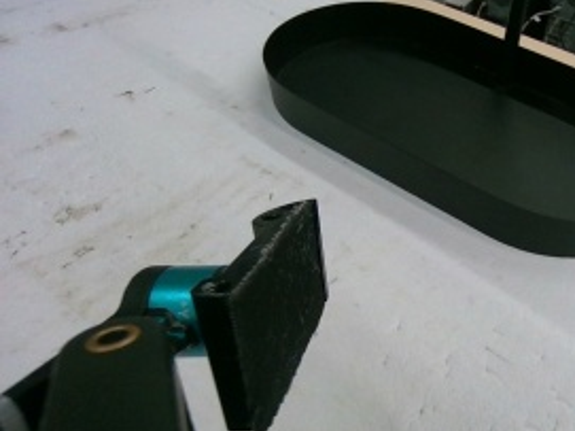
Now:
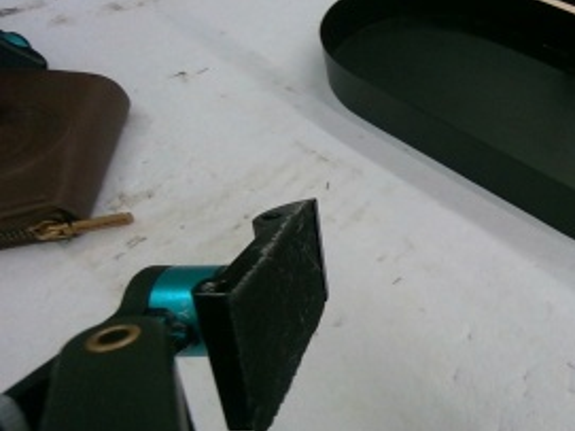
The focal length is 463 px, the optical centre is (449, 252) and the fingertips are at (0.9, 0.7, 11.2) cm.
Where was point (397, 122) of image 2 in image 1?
[338, 138]
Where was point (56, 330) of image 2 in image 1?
[5, 336]
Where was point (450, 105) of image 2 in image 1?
[388, 121]
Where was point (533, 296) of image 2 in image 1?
[457, 290]
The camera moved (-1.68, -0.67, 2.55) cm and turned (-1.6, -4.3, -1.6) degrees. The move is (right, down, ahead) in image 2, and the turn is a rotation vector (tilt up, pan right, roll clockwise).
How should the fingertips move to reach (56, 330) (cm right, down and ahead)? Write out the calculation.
In image 1: (5, 336)
Lens distortion: small
With the camera's turn undone = (5, 336) rotated by (1.6, 4.3, 1.6) degrees = (67, 307)
Disparity in y = 307 - 330 = -23 px
Pixels from centre = 307 - 252 = 55 px
Depth = (focal length * move down - pixels from centre * move ahead) / disparity = (463 * (-0.67) - 55 * 2.55) / (-23) = (-310.21 - 140.25) / (-23) = -450.46 / (-23) = 19.6 cm
Right of the camera ≈ -16.8 cm
Down from the camera ≈ 3.3 cm
Offset = (right, down, depth) - fingertips = (-16.8, 3.3, 19.6) - (0.9, 0.7, 11.2) = (-17.7, 2.6, 8.4) cm
Would the fingertips close on that exact spot? no
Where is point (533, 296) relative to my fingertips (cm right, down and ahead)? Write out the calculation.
In image 1: (457, 290)
Lens distortion: small
With the camera's turn undone = (457, 290) rotated by (1.6, 4.3, 1.6) degrees = (491, 278)
Disparity in x = 491 - 533 = -42 px
Pixels from centre = 491 - 449 = 42 px
Depth = (focal length * move right - pixels from centre * move ahead) / disparity = (463 * (-1.68) - 42 * 2.55) / (-42) = (-777.84 - 107.1) / (-42) = -884.94 / (-42) = 21.1 cm
Right of the camera = (x - centre x) * depth / focal length = (533 - 449) * 21.1 / 463 = 3.8 cm
Down from the camera = (y - centre y) * depth / focal length = (296 - 252) * 21.1 / 463 = 2.0 cm
Offset = (right, down, depth) - fingertips = (3.8, 2.0, 21.1) - (0.9, 0.7, 11.2) = (2.9, 1.3, 9.9) cm
Would the fingertips close on that exact spot? no
